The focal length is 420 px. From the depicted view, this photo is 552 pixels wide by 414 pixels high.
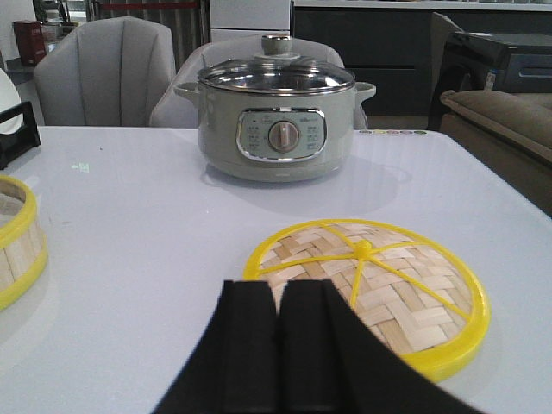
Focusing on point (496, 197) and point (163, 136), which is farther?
point (163, 136)

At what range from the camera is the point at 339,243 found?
0.414 metres

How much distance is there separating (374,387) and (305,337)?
0.073 ft

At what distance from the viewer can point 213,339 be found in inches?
3.42

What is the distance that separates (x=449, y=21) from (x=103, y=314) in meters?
2.278

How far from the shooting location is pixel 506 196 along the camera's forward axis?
0.609m

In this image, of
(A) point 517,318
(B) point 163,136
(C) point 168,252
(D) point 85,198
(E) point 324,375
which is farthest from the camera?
(B) point 163,136

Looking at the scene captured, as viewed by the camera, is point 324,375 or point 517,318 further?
point 517,318

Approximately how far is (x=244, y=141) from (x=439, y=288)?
1.020ft

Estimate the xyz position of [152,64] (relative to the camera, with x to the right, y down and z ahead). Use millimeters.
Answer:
(-386, -423, 1363)

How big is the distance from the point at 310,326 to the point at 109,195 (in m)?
0.541

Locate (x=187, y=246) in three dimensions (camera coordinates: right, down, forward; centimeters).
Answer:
(-9.5, 5.5, 47.1)

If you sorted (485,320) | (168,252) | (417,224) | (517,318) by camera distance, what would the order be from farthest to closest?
(417,224)
(168,252)
(517,318)
(485,320)

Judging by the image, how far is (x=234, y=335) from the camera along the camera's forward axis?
0.291 feet

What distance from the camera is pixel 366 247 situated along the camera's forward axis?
39.4 centimetres

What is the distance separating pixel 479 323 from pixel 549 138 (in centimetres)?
100.3

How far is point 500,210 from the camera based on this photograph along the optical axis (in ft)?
1.868

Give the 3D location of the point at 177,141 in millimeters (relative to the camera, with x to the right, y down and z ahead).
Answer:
(-178, -102, 789)

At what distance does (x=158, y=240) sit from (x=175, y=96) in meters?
0.526

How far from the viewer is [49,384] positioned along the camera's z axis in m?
0.305

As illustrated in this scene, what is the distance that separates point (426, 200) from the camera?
1.940ft

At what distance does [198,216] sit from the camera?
53.5 cm

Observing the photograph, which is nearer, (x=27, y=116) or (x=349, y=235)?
(x=349, y=235)
